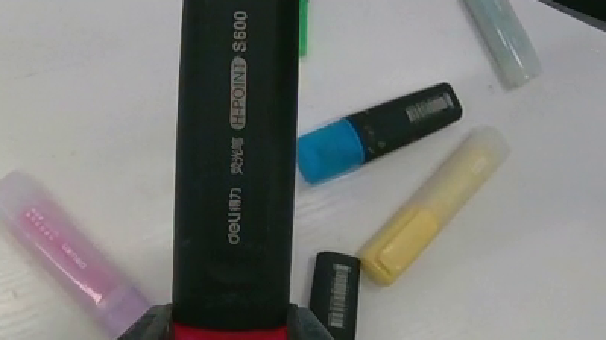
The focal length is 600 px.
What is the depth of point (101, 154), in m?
0.29
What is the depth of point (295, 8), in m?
0.12
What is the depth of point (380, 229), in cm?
32.7
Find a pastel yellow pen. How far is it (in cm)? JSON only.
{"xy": [460, 175], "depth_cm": 33.3}
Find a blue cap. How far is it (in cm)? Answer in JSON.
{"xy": [330, 152], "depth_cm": 30.9}
